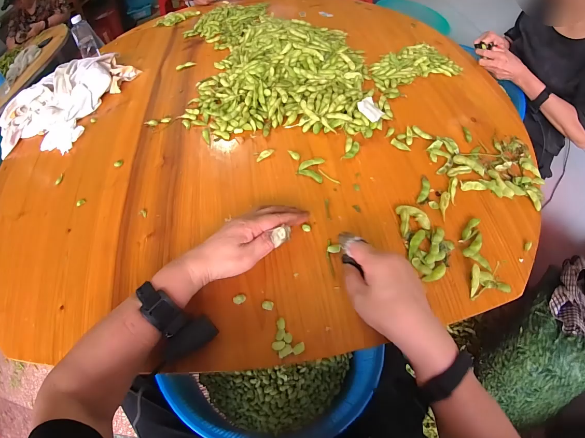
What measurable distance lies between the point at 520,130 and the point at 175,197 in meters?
0.676

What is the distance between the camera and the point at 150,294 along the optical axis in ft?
1.006

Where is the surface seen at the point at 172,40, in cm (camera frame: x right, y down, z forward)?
(-35.6, -51.0, 77.4)

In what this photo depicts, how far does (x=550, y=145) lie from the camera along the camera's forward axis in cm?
69.2

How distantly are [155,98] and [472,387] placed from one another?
2.464 ft

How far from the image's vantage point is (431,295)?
37.3 centimetres

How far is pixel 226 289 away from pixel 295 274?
0.089m

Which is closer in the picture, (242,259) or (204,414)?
(242,259)

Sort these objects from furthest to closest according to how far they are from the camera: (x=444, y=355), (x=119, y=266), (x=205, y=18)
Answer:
(x=205, y=18), (x=119, y=266), (x=444, y=355)

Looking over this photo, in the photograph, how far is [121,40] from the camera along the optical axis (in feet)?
2.770

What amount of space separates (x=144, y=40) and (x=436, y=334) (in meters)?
1.050

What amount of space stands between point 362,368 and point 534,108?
0.768m

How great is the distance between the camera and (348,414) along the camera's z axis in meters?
0.448

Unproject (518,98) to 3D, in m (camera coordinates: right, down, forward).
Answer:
(0.597, -0.312, 0.643)

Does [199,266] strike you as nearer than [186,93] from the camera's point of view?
Yes

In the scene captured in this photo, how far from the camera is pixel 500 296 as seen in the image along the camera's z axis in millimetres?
358

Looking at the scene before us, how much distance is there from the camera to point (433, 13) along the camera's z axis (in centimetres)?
139.3

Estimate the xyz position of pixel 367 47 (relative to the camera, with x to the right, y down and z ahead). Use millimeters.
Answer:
(180, -418, 683)

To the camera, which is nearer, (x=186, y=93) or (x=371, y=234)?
(x=371, y=234)

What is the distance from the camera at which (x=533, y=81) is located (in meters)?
0.593

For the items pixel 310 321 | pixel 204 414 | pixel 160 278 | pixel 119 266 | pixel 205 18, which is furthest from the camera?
pixel 205 18

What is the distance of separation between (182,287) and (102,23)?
3032mm

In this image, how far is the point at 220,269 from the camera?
34.8cm
